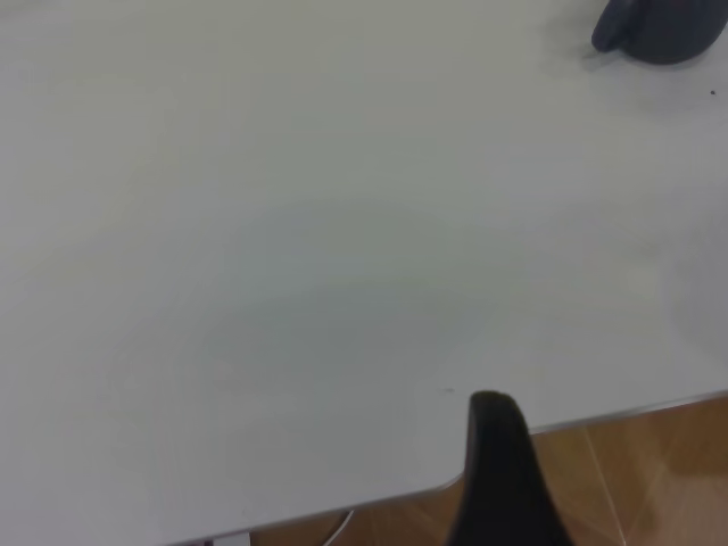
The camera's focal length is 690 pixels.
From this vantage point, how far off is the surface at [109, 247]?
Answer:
roughly 543 millimeters
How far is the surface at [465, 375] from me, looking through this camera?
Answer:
roughly 494 millimeters
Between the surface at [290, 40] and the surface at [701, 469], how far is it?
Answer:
roughly 1244 millimeters
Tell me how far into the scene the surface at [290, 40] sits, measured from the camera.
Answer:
roughly 630 millimeters
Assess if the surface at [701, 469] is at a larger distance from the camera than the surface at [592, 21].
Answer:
yes
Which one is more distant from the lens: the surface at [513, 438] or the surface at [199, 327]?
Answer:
the surface at [199, 327]
